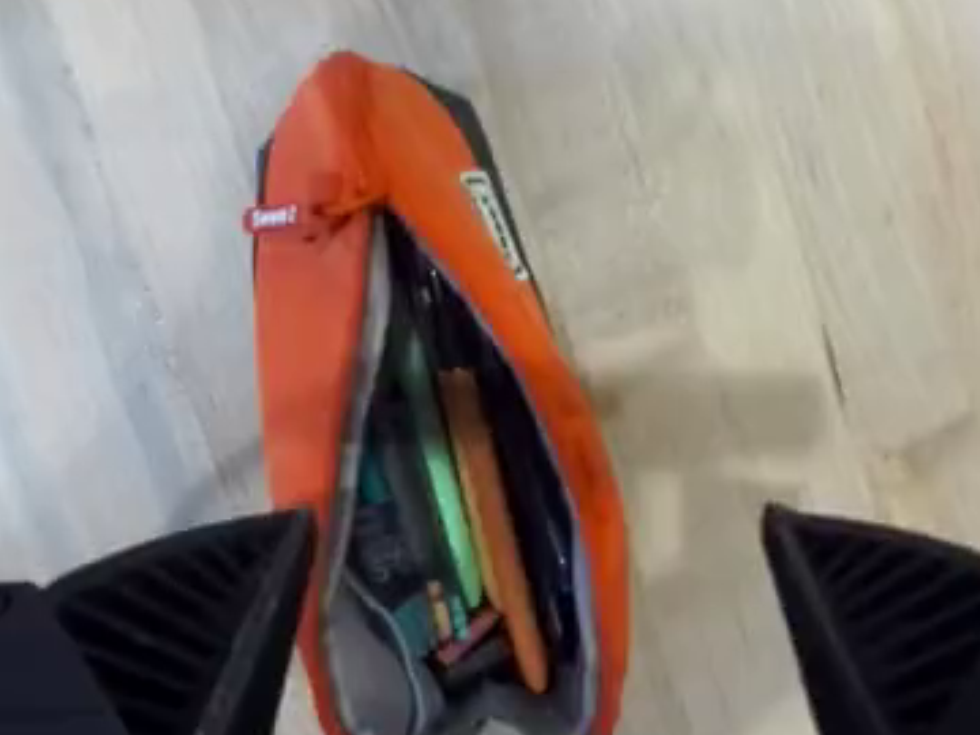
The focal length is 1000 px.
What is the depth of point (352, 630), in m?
0.304
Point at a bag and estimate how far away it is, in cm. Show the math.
Location: (426, 415)
Opposite edges: (363, 57), (487, 720)
Size in the image = √((487 - 363)² + (720 - 57)²) = 674 px
Actual size ≈ 21.4 cm
Distance from the camera = focal length × actual size / size in the image = 1000 × 21.4 / 674 = 31.8 cm
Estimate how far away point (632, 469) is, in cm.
36.9
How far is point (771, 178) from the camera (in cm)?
36.0
